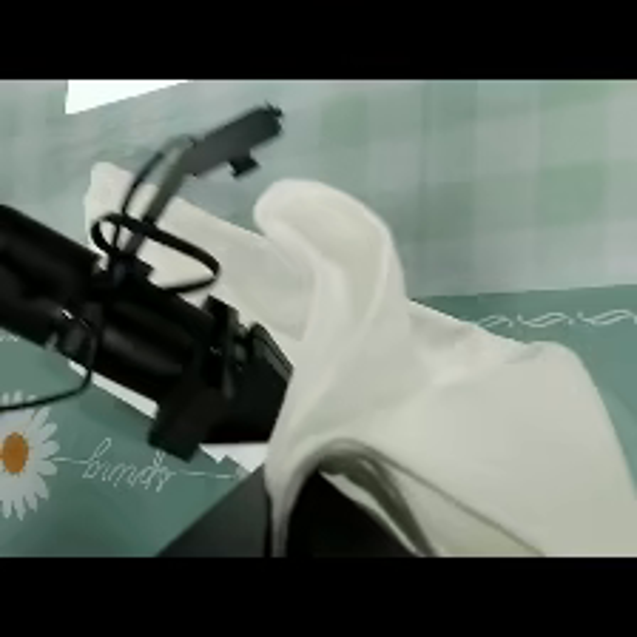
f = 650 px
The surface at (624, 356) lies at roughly 38 centimetres from the camera.
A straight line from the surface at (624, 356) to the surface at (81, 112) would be 53 centimetres long.
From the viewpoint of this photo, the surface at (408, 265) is 45 centimetres away.
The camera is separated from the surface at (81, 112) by 64 centimetres.
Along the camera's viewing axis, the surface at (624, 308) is 38 centimetres out.
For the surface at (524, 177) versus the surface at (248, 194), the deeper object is the surface at (248, 194).
